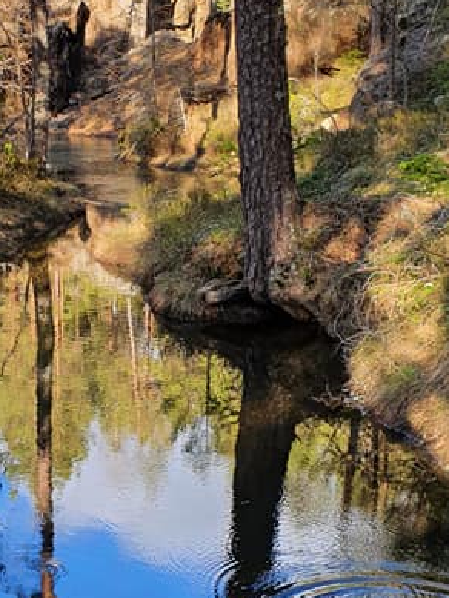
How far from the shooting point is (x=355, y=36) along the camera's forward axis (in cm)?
2696

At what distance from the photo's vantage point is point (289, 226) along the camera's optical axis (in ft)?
35.2

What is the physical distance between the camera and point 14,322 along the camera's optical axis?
12.4 m

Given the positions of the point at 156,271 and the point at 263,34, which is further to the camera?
the point at 156,271

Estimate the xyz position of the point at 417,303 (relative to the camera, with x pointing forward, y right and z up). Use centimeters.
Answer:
(940, 180, -3)

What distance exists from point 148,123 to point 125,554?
79.8 feet

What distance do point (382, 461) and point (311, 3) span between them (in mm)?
22429

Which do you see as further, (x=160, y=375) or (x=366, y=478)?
(x=160, y=375)

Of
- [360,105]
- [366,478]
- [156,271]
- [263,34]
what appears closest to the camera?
[366,478]

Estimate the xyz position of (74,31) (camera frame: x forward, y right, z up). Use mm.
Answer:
(42280, -6574, 11739)

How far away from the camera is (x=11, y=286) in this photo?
46.8 feet

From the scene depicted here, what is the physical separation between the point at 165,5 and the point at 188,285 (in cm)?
3668

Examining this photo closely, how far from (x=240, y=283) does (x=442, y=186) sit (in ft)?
12.9

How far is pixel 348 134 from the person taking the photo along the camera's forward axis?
17.0 metres

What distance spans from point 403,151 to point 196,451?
7.30 meters

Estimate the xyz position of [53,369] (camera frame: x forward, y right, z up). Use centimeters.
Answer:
(1065, -187, -76)

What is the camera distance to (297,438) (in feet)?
29.1

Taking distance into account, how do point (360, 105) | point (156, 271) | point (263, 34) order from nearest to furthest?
point (263, 34), point (156, 271), point (360, 105)

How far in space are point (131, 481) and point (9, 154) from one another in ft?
41.3

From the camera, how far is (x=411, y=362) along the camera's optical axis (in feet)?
30.0

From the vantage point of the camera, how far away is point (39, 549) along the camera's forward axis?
6634mm

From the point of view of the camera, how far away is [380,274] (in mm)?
10152

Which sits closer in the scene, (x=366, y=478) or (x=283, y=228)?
(x=366, y=478)
